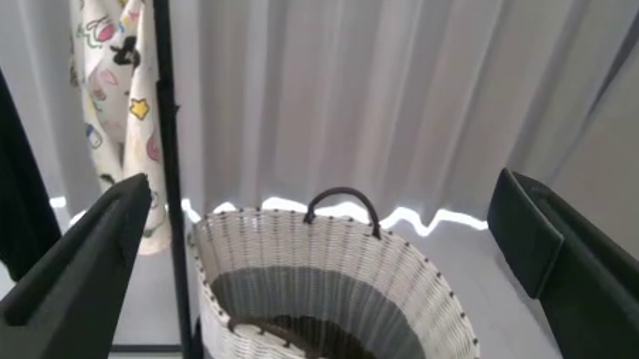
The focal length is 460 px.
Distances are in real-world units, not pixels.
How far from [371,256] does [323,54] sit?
2.380 ft

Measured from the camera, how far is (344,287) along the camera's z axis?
98.5 cm

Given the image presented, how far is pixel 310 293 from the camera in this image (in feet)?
3.316

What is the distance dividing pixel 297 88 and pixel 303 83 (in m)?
0.025

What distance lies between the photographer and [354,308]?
99.3 centimetres

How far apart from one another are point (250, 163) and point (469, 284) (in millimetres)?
827

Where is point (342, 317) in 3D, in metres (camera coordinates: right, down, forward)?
(0.050, 0.307, 1.018)

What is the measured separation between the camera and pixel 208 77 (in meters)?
1.384

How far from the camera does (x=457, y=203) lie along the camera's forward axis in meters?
1.816

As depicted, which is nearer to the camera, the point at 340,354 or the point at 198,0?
the point at 340,354

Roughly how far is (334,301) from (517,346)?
2.134 ft

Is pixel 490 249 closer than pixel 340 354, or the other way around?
pixel 340 354

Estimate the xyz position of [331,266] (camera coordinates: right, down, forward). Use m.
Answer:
(0.023, 0.183, 0.970)

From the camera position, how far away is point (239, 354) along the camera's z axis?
68.3 cm

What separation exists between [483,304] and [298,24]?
101.7cm

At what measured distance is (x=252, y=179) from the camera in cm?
160.9

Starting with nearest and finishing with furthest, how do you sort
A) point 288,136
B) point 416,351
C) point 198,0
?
1. point 416,351
2. point 198,0
3. point 288,136

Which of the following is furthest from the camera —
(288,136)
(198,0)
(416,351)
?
(288,136)

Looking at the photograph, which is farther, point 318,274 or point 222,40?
point 222,40

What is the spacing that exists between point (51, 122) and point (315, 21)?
34.53 inches

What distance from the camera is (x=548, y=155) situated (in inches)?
67.10

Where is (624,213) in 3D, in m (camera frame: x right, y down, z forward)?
(0.758, 0.086, 1.189)

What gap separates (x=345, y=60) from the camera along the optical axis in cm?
142.8
